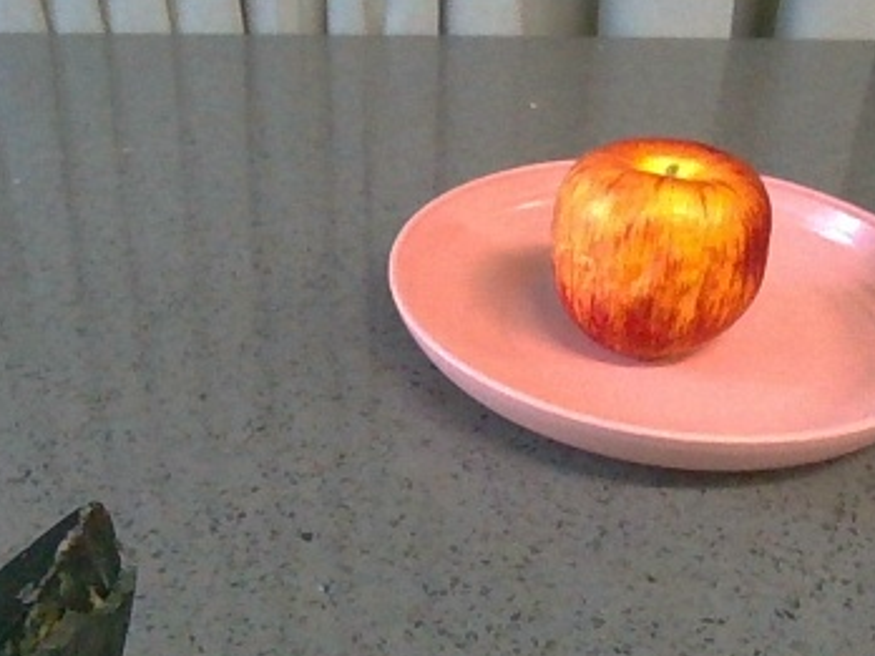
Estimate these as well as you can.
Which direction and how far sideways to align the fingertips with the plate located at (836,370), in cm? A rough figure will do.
12 right
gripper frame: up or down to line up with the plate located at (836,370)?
down
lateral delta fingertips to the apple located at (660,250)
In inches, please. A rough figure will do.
2 right
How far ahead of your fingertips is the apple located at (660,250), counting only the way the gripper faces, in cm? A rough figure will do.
19
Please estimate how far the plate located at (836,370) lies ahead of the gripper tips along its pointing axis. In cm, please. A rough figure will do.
19
